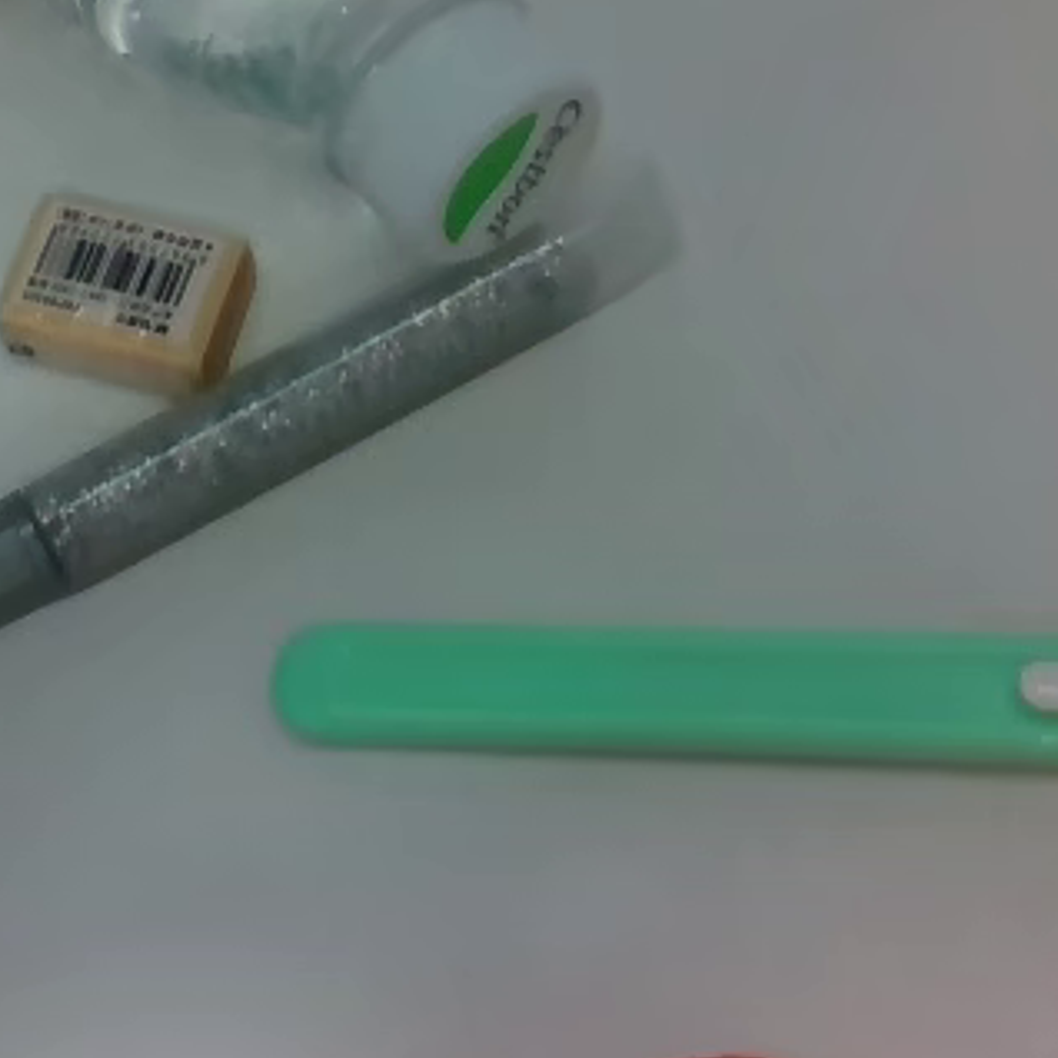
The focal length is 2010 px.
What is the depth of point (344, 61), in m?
0.26
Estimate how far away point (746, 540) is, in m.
0.26
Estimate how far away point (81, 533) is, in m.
0.26
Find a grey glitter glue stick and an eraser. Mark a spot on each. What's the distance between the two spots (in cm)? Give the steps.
Grey glitter glue stick: pixel (121, 500), depth ≈ 26.5 cm
Eraser: pixel (121, 297), depth ≈ 27.8 cm
Difference in the image plane ≈ 2.8 cm
Depth difference = 27.8 - 26.5 = 1.3 cm
Total distance = sqrt(difference in the image plane^2 + depth difference^2) = sqrt(2.8^2 + 1.3^2) = 3.1 cm
